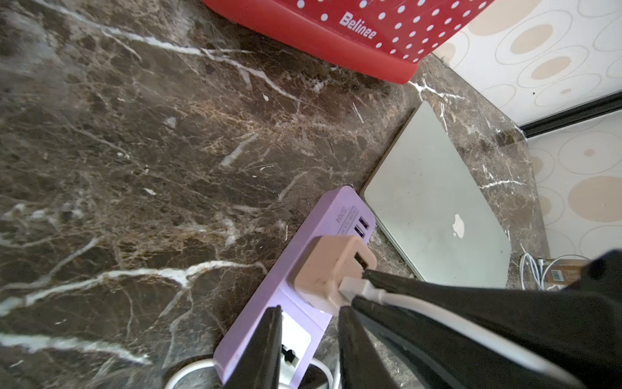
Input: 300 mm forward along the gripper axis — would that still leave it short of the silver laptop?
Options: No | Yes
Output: No
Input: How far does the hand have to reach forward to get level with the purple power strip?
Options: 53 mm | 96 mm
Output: 96 mm
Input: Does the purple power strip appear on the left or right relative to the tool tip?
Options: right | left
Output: right
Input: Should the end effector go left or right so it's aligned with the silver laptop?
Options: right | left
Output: right
